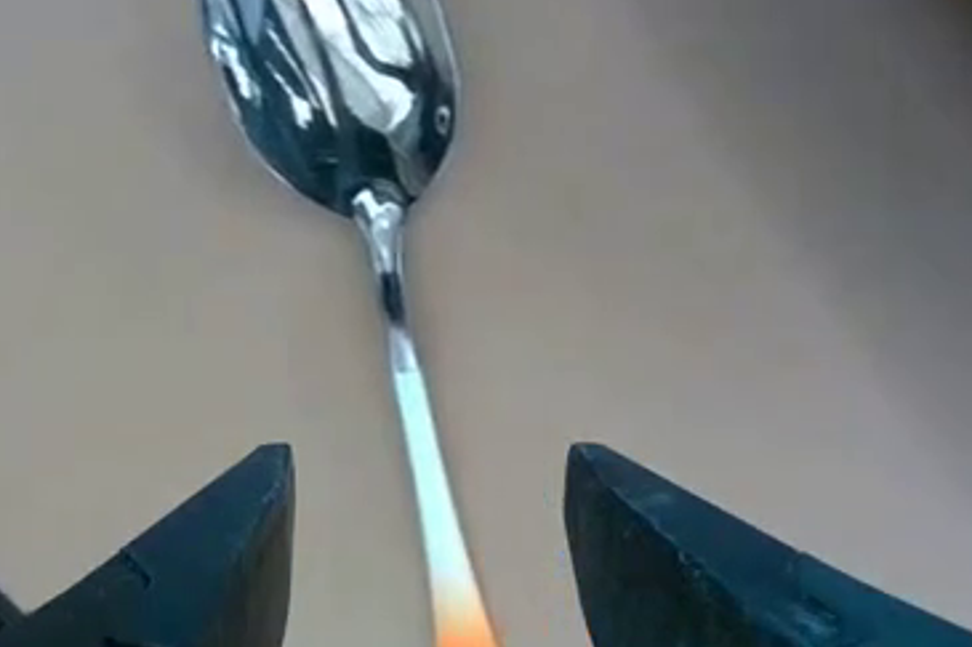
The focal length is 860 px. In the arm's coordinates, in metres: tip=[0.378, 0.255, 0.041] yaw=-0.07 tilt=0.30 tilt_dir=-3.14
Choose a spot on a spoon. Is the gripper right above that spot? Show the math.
Spoon: pixel (379, 216)
Where the gripper would land: (522, 332)
Gap right in the image ≈ -0.026 m
Gap up in the image ≈ 0.022 m
Image right, in the arm's axes = (cos(yaw), sin(yaw)) = (cos(-0.07), sin(-0.07)) = (0.998, -0.070)
Image up, in the arm's axes = (-sin(yaw), cos(yaw)) = (0.070, 0.998)
Move = gap right × image right + gap up × image up = -0.026 × (0.998, -0.070) + 0.022 × (0.070, 0.998) = (-0.024, 0.024) m
Target = tip + move = (0.378, 0.255) + (-0.024, 0.024) = (0.354, 0.279) m
Distance to move = √((-0.024)² + 0.024²) = 0.034 m
Lined up (within 0.02 m)? 0.034 ≥ 0.02, so no
